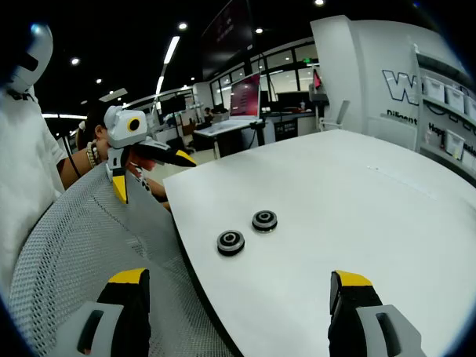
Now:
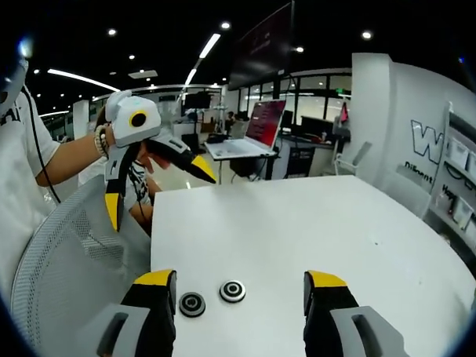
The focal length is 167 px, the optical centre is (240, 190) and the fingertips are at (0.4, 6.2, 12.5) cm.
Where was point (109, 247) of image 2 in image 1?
[123, 223]
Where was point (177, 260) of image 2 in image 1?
[199, 222]
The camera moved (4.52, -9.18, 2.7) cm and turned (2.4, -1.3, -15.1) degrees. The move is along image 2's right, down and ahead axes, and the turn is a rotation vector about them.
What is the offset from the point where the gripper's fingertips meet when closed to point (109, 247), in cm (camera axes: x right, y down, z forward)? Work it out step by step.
Match in image 1: (123, 223)
Lens distortion: too large to triangulate
Depth by eye ≈ 21.7 cm
Right of the camera ≈ -23.5 cm
Down from the camera ≈ 10.3 cm
Offset = (right, down, depth) - fingertips = (-23.5, 10.3, 21.7) - (0.4, 6.2, 12.5) = (-23.9, 4.1, 9.2) cm
Is that point where the fingertips would close? no
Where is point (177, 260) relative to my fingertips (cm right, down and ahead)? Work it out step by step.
Match in image 1: (199, 222)
Lens distortion: too large to triangulate
Depth by eye ≈ 30.1 cm
Right of the camera ≈ -12.8 cm
Down from the camera ≈ 14.4 cm
Offset = (right, down, depth) - fingertips = (-12.8, 14.4, 30.1) - (0.4, 6.2, 12.5) = (-13.2, 8.2, 17.6) cm
Is that point where the fingertips would close? no
